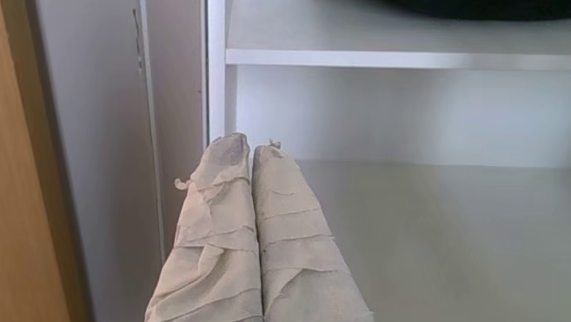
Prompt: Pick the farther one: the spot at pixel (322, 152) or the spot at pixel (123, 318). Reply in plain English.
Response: The spot at pixel (322, 152) sits farther back.

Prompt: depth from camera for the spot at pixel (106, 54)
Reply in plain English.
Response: It's 0.477 m away.

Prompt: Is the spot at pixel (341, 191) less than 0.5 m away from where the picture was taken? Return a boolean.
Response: false

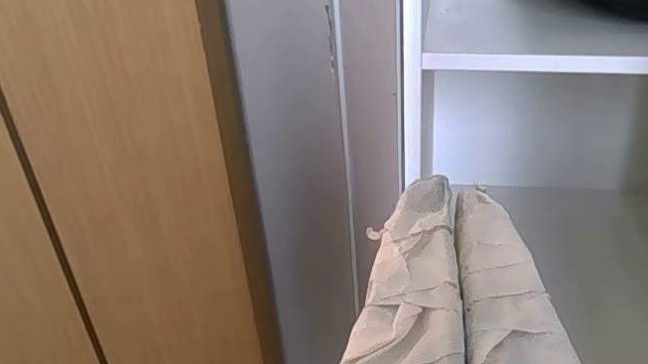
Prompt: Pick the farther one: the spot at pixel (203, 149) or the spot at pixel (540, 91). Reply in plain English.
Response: The spot at pixel (540, 91) sits farther back.

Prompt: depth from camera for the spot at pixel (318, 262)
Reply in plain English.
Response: It's 0.679 m away.

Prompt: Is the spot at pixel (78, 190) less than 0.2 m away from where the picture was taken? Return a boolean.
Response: false

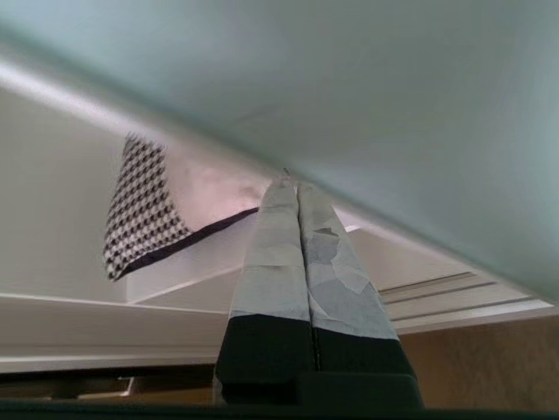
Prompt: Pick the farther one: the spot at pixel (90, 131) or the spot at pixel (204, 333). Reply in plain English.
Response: The spot at pixel (204, 333) sits farther back.

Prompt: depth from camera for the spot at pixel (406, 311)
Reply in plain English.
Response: It's 0.886 m away.

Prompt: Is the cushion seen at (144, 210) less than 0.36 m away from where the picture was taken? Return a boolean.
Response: false

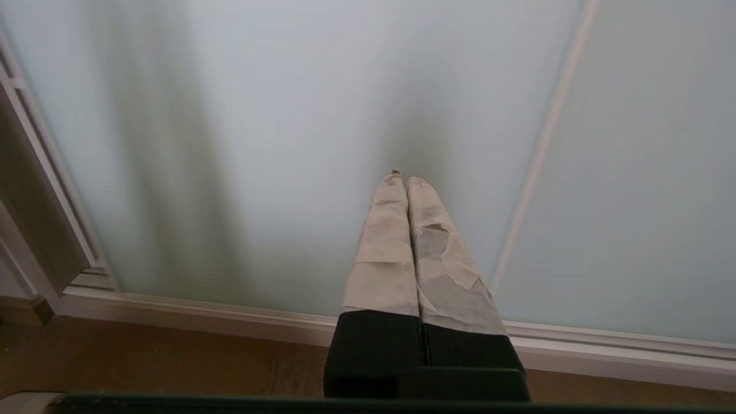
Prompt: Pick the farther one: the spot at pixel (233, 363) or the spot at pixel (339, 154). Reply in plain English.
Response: The spot at pixel (233, 363) sits farther back.

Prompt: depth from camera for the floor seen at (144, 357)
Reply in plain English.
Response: It's 0.827 m away.

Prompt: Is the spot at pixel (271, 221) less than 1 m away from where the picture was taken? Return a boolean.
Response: true

